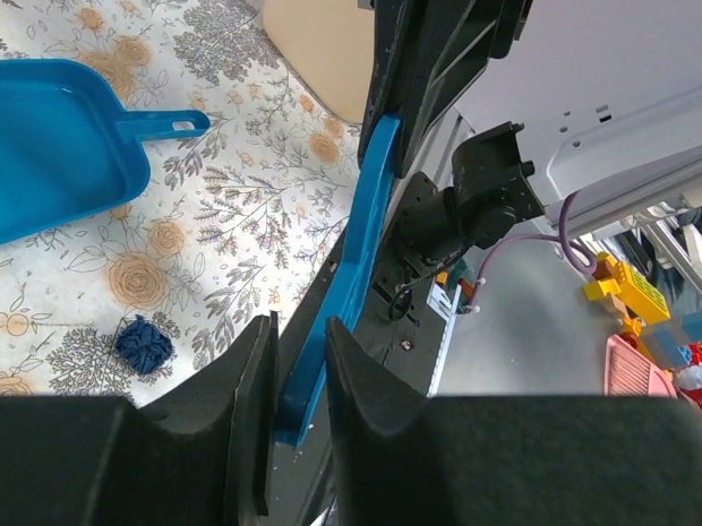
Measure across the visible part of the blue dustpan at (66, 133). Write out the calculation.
Real size ≈ 11.2 cm
Opposite edges: (43, 60), (93, 213)
Size in the image = √((93 − 43)² + (213 − 60)²) = 161 px
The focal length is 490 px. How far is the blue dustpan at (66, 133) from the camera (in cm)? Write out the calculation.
Distance from the camera = focal length × real size / size in the image = 490 × 11.2 / 161 = 34.1 cm
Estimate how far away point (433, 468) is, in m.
0.037
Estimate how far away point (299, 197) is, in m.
0.459
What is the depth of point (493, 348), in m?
0.550
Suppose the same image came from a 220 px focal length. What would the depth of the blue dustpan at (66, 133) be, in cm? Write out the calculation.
Distance from the camera = focal length × real size / size in the image = 220 × 11.2 / 161 = 15.3 cm
